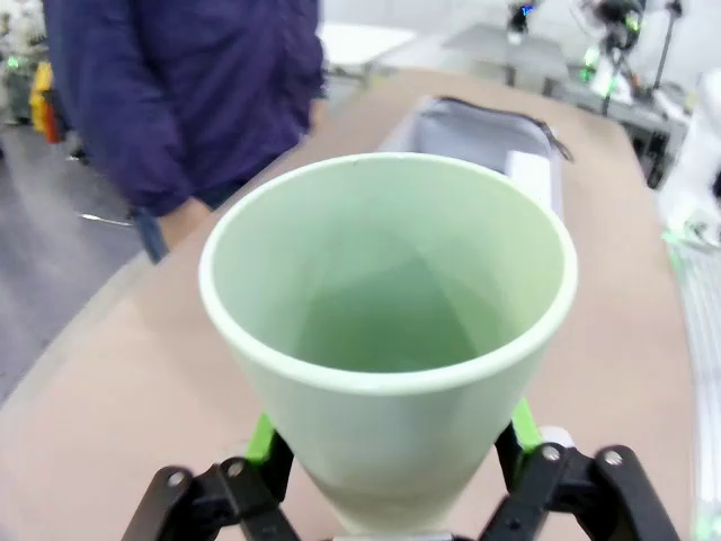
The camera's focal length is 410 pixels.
Operator: Now determine: point column 316, row 139 or point column 68, row 215, which is farther from the camera?
Robot: point column 68, row 215
Operator: How much further from the lens than point column 76, row 477 is point column 544, row 28, in centimetres? Leave out the unit.
Robot: 220.6
Operator: What depth does the camera see point column 292, row 417 at, in centimetres? Leave out the unit.
Robot: 7.6
